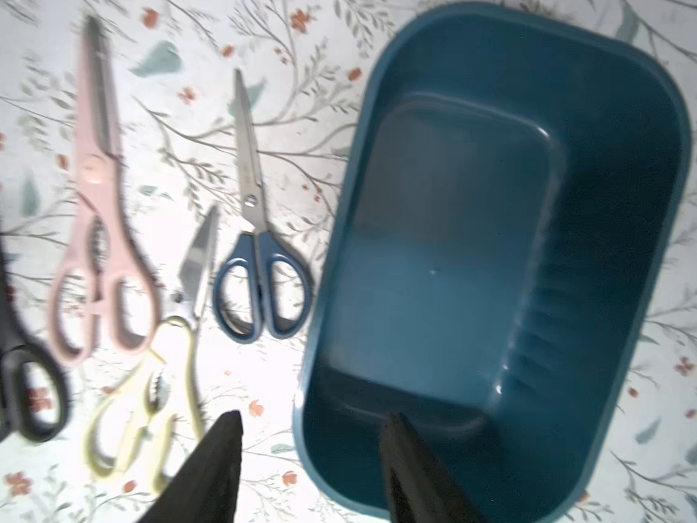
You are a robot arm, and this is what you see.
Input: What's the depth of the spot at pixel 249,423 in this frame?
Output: 0.228 metres, roughly.
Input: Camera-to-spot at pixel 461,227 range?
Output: 0.221 metres from the camera.
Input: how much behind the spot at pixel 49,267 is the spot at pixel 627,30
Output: The spot at pixel 627,30 is 0.032 metres farther back.
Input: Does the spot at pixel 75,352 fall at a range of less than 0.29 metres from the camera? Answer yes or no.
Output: Yes
